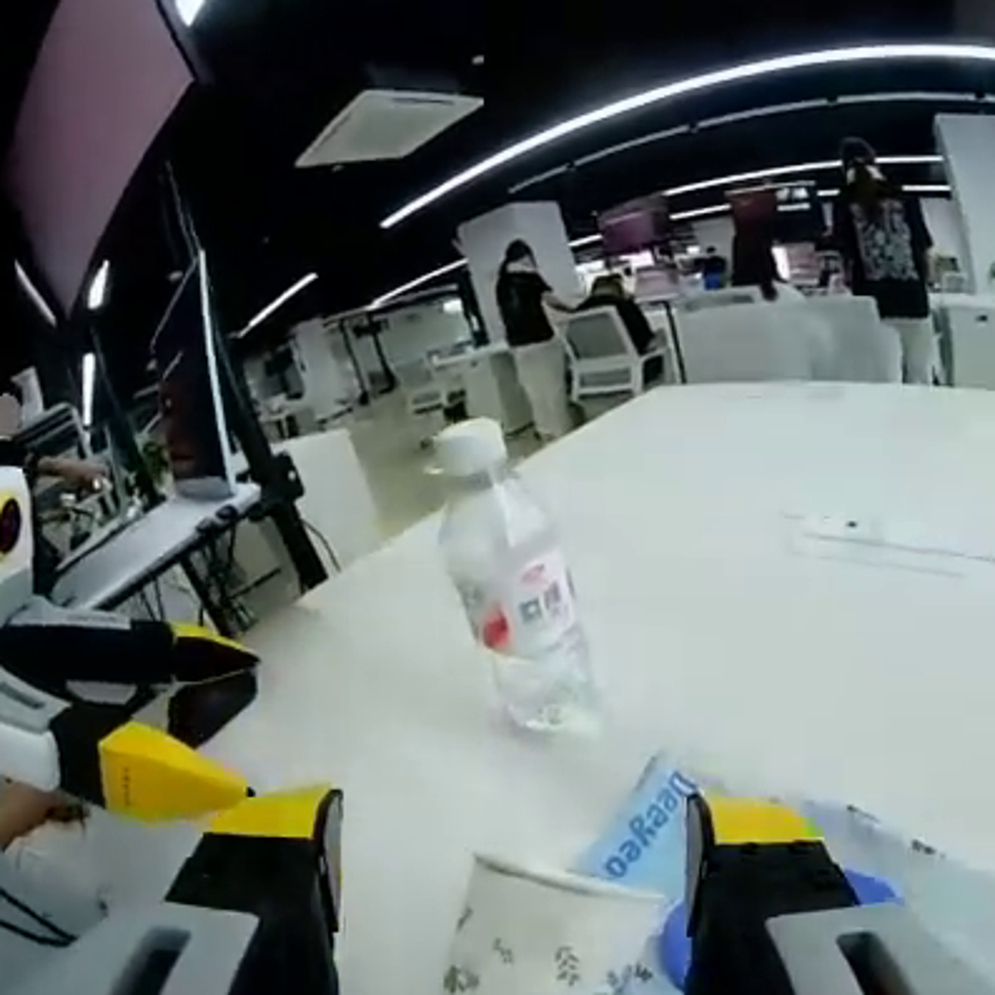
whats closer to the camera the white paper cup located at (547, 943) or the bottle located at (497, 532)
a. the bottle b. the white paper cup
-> b.
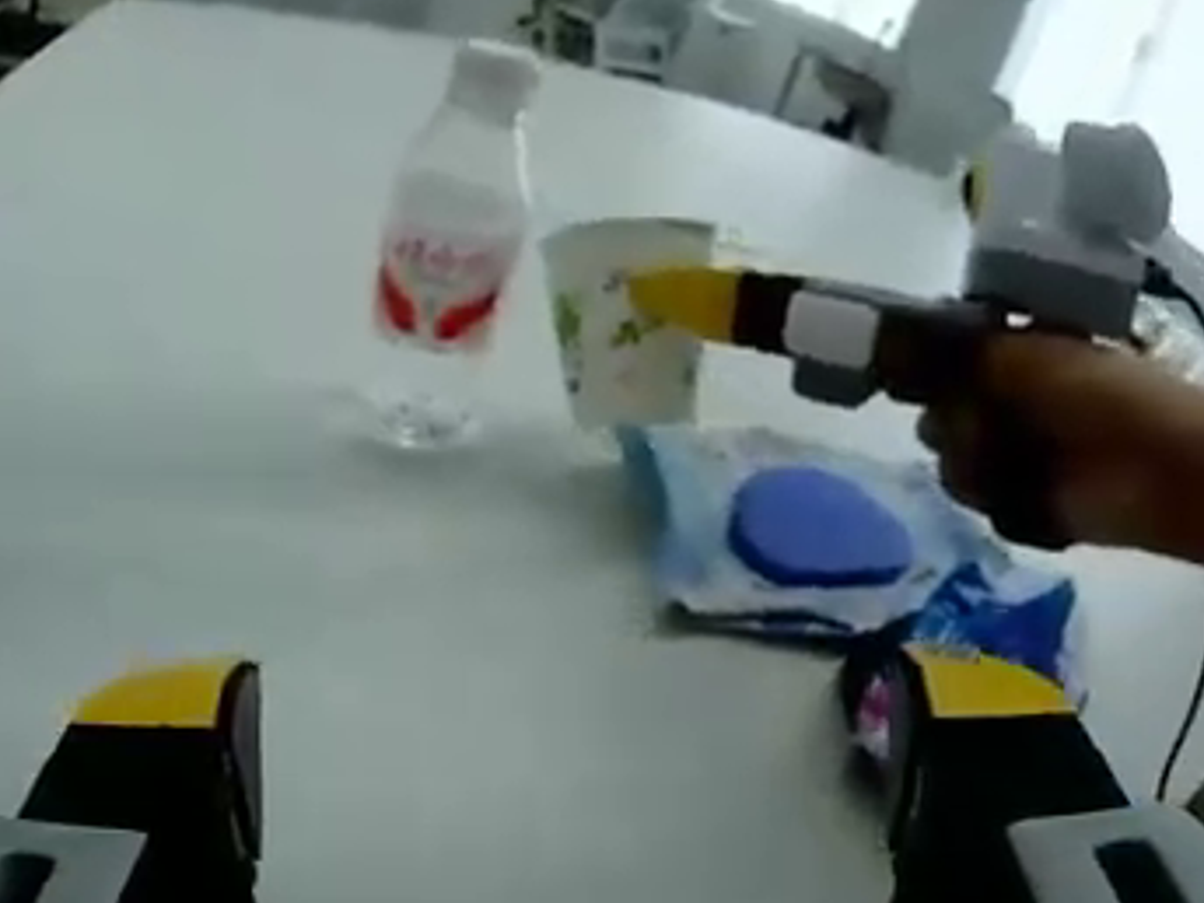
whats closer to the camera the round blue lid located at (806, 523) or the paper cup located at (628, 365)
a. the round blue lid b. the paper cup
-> b.
